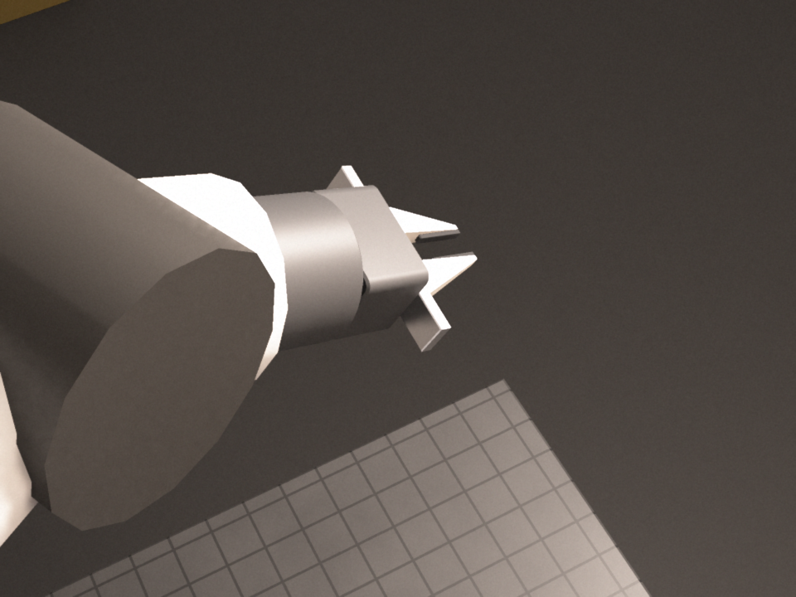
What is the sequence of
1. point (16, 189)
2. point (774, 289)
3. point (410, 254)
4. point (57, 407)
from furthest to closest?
point (774, 289)
point (410, 254)
point (16, 189)
point (57, 407)

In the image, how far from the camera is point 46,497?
362 millimetres

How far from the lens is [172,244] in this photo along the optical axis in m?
0.365

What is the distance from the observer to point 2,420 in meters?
0.350

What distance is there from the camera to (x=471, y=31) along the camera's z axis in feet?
6.760

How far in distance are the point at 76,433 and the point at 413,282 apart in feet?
0.555

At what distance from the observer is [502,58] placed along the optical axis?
2.022 metres

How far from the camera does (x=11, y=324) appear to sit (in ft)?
1.152

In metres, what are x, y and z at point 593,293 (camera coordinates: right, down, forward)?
(0.277, -0.006, 1.745)

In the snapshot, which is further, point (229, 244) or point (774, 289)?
point (774, 289)

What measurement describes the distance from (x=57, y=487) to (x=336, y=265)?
0.139 m

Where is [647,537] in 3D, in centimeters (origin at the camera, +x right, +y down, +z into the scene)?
(31.1, 29.7, 152.9)

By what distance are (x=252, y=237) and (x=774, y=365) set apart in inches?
54.03

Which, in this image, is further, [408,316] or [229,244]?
[408,316]

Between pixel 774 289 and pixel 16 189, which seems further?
pixel 774 289

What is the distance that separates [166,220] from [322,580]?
1.418 ft

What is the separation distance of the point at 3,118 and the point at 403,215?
184 mm

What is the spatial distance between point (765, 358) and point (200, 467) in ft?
2.542

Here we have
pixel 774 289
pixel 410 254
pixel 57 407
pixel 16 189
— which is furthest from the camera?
pixel 774 289

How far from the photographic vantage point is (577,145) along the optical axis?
1.908m

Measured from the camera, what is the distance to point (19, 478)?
0.357m

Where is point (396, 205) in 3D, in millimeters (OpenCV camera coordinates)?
(-2, -140, 1847)

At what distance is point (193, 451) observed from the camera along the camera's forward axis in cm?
42.3
